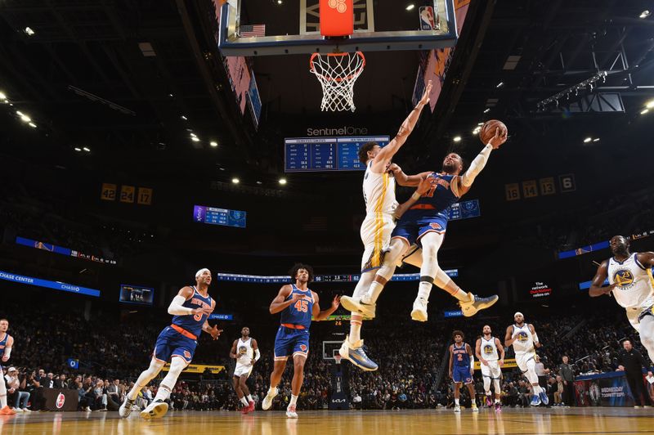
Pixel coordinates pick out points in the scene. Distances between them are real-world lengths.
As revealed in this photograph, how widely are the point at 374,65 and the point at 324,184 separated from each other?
10.1 meters

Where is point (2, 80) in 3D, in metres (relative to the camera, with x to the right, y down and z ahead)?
(-10.63, -4.49, 16.11)

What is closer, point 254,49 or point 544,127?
point 254,49

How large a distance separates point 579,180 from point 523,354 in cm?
1793

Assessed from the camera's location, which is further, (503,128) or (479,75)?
(479,75)

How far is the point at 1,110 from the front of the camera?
18.5 metres

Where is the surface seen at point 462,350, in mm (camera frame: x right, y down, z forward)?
(3455, 3393, 12547)

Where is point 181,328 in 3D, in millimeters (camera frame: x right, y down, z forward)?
(-2122, 1611, 7145)

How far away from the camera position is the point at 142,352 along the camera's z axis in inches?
1044

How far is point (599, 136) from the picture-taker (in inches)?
941

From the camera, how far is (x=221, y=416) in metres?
10.2

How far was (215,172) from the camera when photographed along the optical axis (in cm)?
2750

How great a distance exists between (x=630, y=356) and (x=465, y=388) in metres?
13.6

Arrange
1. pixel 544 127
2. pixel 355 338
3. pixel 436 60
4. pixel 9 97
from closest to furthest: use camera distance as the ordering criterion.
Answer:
pixel 355 338 → pixel 436 60 → pixel 9 97 → pixel 544 127

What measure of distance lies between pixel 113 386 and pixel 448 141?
16.9 metres

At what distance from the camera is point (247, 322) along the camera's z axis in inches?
1265

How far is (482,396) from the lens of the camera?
73.5 ft

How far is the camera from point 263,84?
19953mm

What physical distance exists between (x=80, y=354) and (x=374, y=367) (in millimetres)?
22600

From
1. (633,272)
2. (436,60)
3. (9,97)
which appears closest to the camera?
(633,272)

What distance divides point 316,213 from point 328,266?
154 inches

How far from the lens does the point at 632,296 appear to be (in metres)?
6.95

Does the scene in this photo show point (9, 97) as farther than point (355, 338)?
Yes
